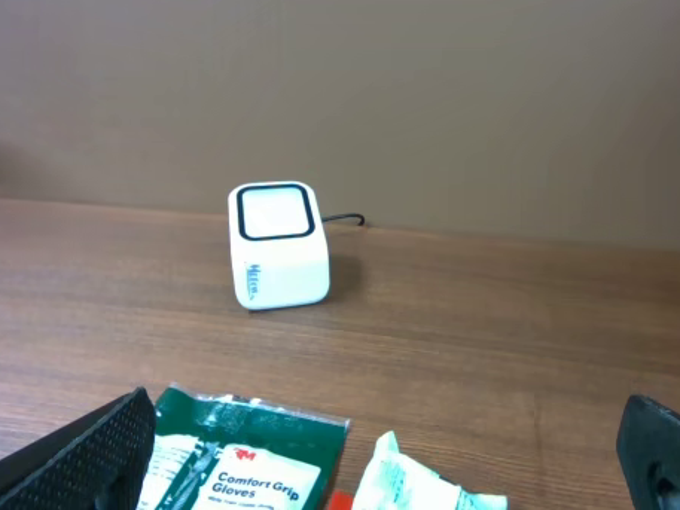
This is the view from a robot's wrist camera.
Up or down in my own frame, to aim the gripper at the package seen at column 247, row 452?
Down.

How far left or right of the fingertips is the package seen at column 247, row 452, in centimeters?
Left by 8.6 centimeters.

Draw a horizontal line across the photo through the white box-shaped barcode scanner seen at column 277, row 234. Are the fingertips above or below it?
Below.

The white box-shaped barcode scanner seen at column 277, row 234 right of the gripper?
No.

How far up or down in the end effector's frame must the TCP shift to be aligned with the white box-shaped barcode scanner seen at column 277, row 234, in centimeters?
Down by 11.1 centimeters.

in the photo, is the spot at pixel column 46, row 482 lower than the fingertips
Yes.

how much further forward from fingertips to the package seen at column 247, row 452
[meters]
0.141 meters.

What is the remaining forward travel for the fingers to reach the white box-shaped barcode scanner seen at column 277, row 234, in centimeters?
34.3 centimeters.

